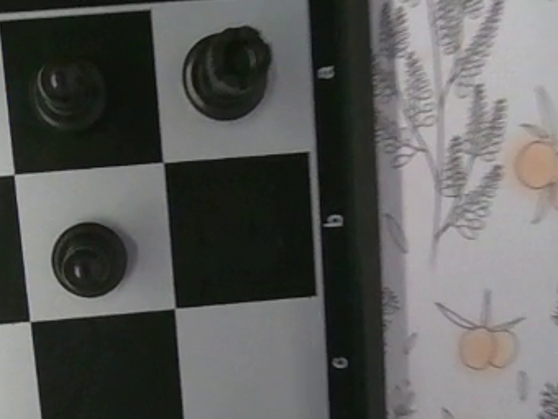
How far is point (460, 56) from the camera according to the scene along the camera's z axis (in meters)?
0.180

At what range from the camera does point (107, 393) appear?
14.8 centimetres

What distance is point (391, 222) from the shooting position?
7.01 inches

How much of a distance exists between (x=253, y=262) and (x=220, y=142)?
27mm

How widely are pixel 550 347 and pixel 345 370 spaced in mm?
61

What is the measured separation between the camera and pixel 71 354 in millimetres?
146

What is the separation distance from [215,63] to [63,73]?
2.9 centimetres

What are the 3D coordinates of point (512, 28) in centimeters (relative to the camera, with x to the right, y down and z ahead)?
(5.4, -4.2, 18.2)

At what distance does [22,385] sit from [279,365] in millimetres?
57

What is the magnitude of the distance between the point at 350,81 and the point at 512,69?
1.90 inches

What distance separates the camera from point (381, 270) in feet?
0.528

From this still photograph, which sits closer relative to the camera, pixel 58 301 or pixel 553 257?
pixel 58 301

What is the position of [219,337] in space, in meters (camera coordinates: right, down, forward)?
(-0.013, 0.028, 0.153)

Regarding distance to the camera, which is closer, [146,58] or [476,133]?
[146,58]

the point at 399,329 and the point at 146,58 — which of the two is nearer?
the point at 146,58

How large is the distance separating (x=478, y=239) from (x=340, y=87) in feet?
0.181

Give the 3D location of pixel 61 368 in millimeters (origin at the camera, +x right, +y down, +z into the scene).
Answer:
(-47, 35, 146)

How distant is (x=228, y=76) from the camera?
13.0 centimetres

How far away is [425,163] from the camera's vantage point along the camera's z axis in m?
0.179

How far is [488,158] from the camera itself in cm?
18.2

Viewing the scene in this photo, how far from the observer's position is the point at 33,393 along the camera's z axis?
0.475 ft
